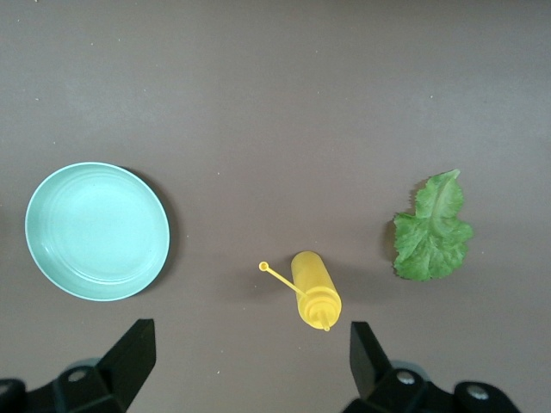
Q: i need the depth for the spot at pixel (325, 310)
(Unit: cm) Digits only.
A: 34.9
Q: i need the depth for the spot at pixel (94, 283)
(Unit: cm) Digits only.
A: 48.4
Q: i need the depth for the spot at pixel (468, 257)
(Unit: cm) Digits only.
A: 50.0
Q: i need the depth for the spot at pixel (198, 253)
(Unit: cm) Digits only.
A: 49.2
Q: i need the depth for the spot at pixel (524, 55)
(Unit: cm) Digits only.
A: 45.2
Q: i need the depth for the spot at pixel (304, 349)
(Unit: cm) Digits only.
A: 52.0
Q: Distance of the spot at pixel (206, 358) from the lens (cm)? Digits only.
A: 52.0
